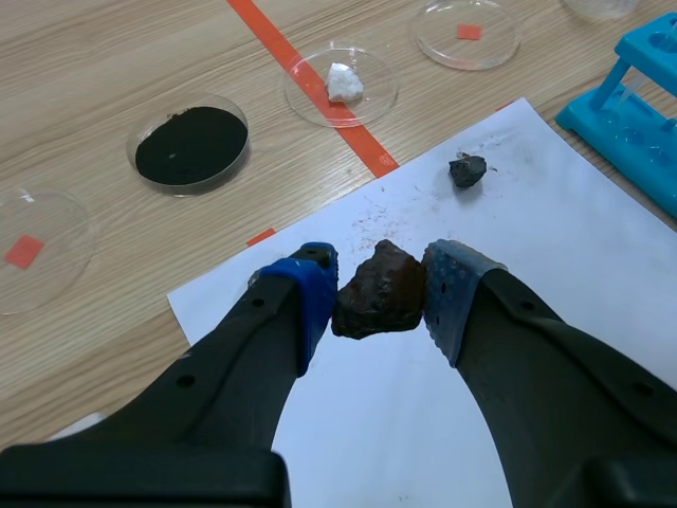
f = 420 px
By what amount is the spot at (x=299, y=402) deeper than the reddish-brown mineral at (x=378, y=305)? Report lengths in centimeters. Use a full sentence.

The depth gap between the reddish-brown mineral at (x=378, y=305) and the farther spot at (x=299, y=402) is 10 cm.

By what amount is the spot at (x=369, y=98) deeper than the white paper at (x=423, y=402)? Report lengths in centimeters. Use a full sentence.

The depth gap between the white paper at (x=423, y=402) and the farther spot at (x=369, y=98) is 10 cm.

By what amount is the spot at (x=348, y=271) deeper than the spot at (x=271, y=301)? Report lengths in centimeters. Use a full sentence.

The depth gap between the spot at (x=271, y=301) and the farther spot at (x=348, y=271) is 17 cm.

By what amount is the spot at (x=53, y=96) deeper than the spot at (x=641, y=228)? Report lengths in centimeters. Use a full sentence.

The depth gap between the spot at (x=641, y=228) and the farther spot at (x=53, y=96) is 6 cm.

Give me the range from the camera to the spot at (x=70, y=165). Report lengths in centimeters. Use a full sentence.

From the viewpoint of this photo, the spot at (x=70, y=165) is 30 cm away.

